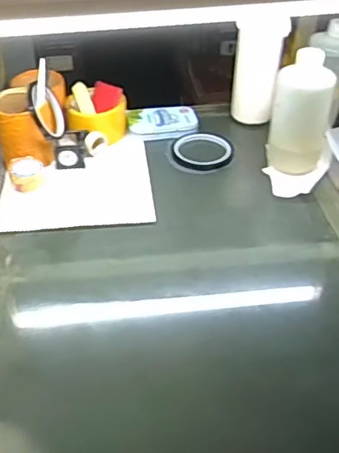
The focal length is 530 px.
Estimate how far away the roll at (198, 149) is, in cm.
81.1
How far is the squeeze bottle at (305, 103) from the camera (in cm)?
71.3
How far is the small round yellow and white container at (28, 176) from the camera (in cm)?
76.5
